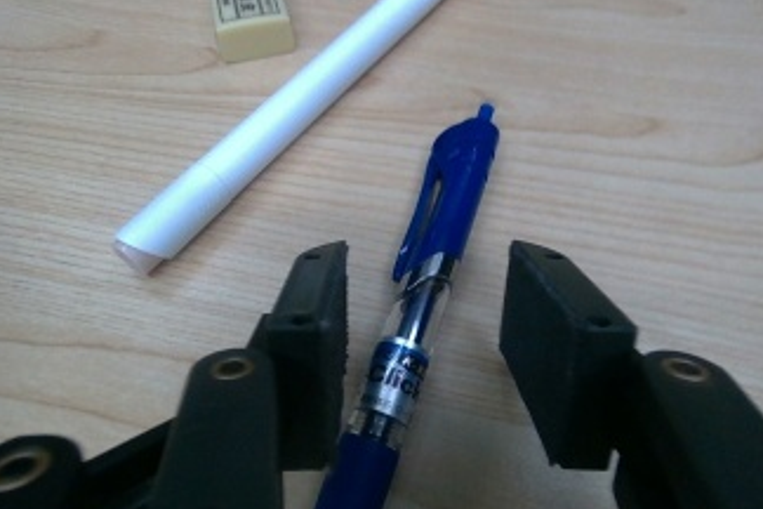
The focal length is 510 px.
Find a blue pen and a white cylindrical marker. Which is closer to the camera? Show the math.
Blue pen: at (356, 481), depth ≈ 9.0 cm
White cylindrical marker: at (163, 227), depth ≈ 11.6 cm
Compare the depths: 9.0 < 11.6
Answer: blue pen
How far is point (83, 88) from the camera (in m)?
0.154
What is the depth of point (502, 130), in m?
0.146
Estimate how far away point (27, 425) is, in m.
0.105
